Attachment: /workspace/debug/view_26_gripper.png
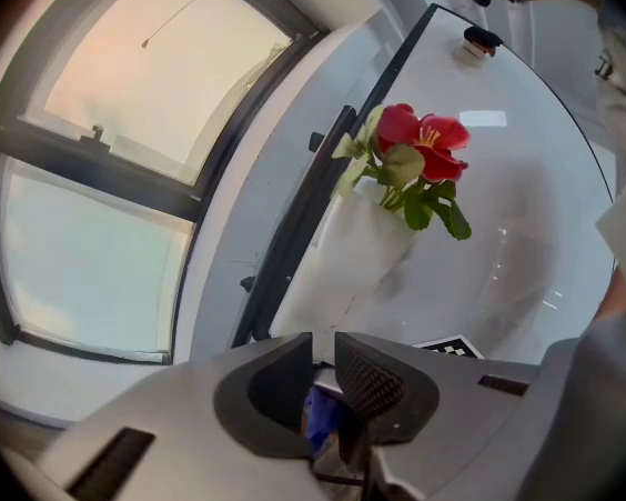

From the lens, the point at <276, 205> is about 13.1 in away.
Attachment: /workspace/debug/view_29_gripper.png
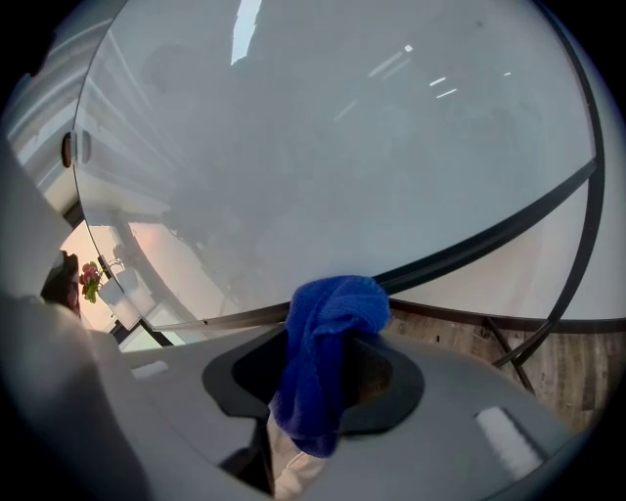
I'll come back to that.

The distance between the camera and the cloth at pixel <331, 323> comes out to 3.1 in.
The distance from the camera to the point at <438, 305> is 26.6 in.
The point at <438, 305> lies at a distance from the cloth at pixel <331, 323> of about 38.4 in.
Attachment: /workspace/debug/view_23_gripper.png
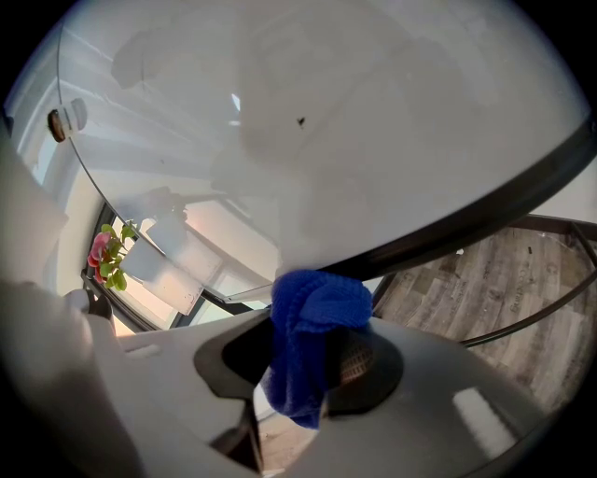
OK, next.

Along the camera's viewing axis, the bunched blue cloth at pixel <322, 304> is 2.9 in out.
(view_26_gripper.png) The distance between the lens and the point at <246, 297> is 8.1 in.
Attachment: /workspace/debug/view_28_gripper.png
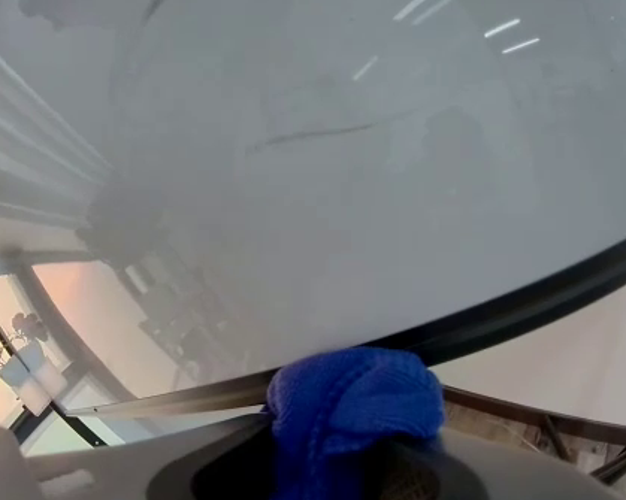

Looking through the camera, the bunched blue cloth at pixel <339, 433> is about 2.6 in away.
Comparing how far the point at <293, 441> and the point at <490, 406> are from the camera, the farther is the point at <490, 406>.
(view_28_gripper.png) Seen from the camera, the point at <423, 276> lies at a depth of 3.5 in.
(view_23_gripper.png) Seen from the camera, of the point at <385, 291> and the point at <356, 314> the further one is the point at <385, 291>.
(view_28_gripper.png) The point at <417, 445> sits 2.2 in from the camera.
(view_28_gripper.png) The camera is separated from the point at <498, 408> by 21.3 in.
